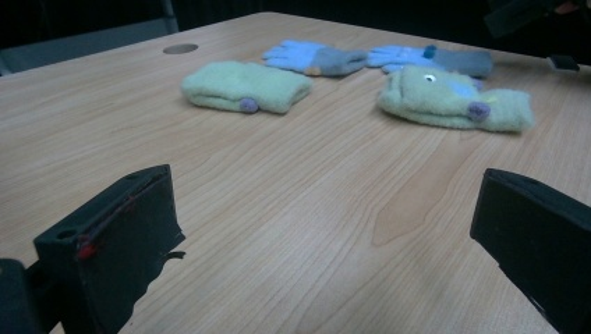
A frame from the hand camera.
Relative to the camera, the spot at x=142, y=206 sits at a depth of 7cm.
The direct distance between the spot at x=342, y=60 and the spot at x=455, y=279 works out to 25cm.
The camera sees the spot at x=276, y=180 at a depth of 20cm.
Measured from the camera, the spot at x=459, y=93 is 24cm away.
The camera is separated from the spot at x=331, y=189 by 19cm.
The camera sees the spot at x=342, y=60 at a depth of 33cm.
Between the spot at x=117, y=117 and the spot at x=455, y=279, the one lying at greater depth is the spot at x=117, y=117.
